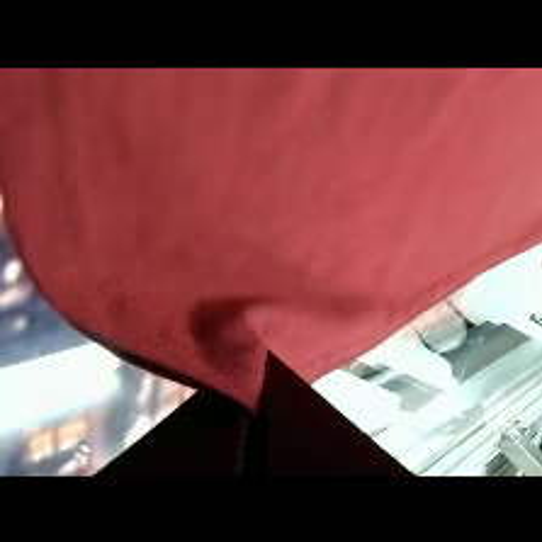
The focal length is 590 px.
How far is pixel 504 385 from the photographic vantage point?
470 mm

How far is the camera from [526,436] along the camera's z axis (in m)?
0.53

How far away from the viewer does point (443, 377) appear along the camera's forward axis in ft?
1.23

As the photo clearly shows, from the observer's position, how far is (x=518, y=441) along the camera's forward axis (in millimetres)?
516

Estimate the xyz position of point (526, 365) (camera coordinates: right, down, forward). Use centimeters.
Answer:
(21.0, 7.8, 48.5)

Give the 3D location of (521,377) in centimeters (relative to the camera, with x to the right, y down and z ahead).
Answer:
(20.9, 9.0, 49.3)

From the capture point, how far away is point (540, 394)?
56.8cm

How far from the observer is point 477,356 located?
401 mm

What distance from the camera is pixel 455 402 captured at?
1.341 ft

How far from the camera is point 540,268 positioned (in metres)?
0.39

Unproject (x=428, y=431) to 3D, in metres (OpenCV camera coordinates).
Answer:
(0.108, 0.110, 0.399)

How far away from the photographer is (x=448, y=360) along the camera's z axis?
36.9 cm
